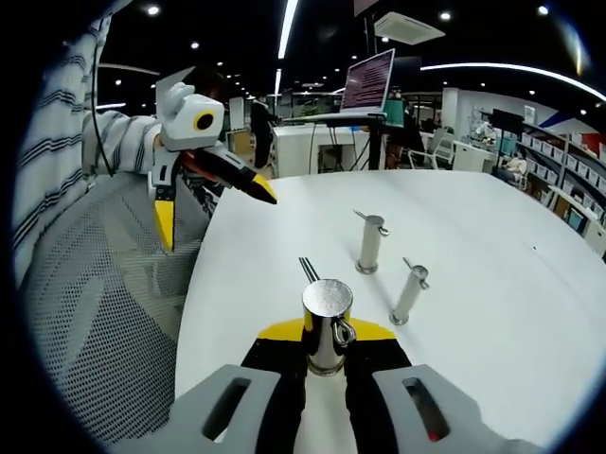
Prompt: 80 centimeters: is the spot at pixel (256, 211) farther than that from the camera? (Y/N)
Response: N.

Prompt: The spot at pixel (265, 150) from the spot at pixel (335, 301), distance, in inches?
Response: Approx. 147.9 inches.

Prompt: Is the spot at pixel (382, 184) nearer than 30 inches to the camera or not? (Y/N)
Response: Y.

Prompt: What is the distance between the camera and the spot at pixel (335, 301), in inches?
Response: Approx. 2.8 inches.

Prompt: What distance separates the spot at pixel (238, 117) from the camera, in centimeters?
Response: Approx. 483.7 centimeters.

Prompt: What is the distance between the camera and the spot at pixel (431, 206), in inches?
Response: Approx. 14.6 inches.

